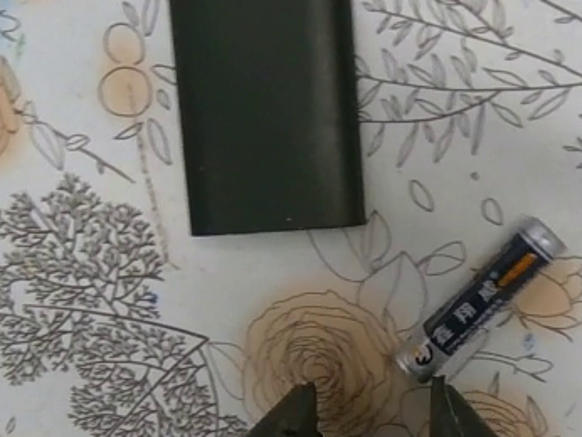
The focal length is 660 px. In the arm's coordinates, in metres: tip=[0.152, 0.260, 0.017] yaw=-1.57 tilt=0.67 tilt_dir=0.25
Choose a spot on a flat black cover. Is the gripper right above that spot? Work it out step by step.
Flat black cover: at (261, 69)
Spot straight below the gripper: (377, 391)
Offset right in the image ≈ -0.023 m
Offset up in the image ≈ 0.071 m
Image right, in the arm's axes = (cos(yaw), sin(yaw)) = (cos(-1.57), sin(-1.57)) = (0.001, -1.000)
Image up, in the arm's axes = (-sin(yaw), cos(yaw)) = (1.000, 0.001)
Move = offset right × image right + offset up × image up = -0.023 × (0.001, -1.000) + 0.071 × (1.000, 0.001) = (0.071, 0.023) m
Target = tip + move = (0.152, 0.260) + (0.071, 0.023) = (0.223, 0.283) m
Length of the move = √(0.071² + 0.023²) = 0.075 m
Lined up (within 0.02 m)? 0.075 ≥ 0.02, so no
